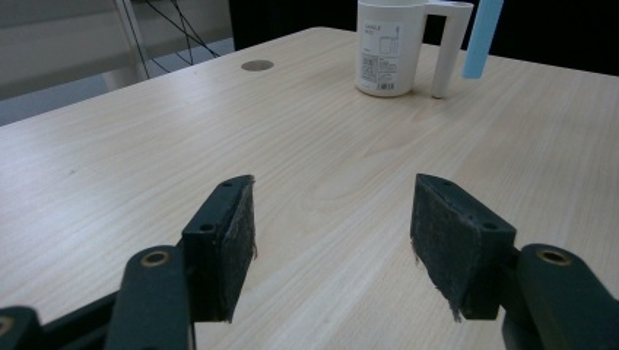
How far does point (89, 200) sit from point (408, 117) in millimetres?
298

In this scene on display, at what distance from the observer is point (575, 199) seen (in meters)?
0.231

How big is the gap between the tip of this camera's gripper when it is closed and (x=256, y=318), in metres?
0.090

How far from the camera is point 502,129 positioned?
1.025 ft

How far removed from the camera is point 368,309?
0.165m

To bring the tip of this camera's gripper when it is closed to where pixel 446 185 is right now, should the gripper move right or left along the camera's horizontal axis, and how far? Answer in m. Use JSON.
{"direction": "right", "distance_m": 0.031}

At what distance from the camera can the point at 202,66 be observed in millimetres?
478

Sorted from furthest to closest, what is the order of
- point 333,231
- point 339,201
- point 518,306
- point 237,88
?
point 237,88 → point 339,201 → point 333,231 → point 518,306

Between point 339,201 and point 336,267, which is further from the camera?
point 339,201

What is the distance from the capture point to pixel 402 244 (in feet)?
0.653

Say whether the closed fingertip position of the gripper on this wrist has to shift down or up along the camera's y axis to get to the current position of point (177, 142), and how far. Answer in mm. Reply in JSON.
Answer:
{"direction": "up", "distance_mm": 39}

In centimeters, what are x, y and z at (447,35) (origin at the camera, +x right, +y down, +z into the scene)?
(14.2, -14.4, 32.5)

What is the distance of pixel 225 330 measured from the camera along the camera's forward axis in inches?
6.18

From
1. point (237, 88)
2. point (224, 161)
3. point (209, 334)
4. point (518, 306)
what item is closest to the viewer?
point (518, 306)

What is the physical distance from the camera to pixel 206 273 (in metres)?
0.065

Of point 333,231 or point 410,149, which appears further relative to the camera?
point 410,149

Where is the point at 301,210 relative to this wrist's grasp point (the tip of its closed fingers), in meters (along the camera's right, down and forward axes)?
(-0.015, 0.018, 0.111)

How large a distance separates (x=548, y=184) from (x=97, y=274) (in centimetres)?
32.0

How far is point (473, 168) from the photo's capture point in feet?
0.860

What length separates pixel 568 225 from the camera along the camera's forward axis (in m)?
0.211

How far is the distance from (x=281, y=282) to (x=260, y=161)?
0.401 ft

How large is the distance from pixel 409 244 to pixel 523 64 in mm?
409

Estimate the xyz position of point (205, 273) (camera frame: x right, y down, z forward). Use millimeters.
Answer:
(-21, 20, 65)

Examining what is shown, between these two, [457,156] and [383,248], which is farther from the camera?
[457,156]

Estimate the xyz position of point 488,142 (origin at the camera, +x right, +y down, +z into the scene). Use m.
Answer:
(0.167, -0.031, 0.295)

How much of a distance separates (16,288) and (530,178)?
0.354 meters
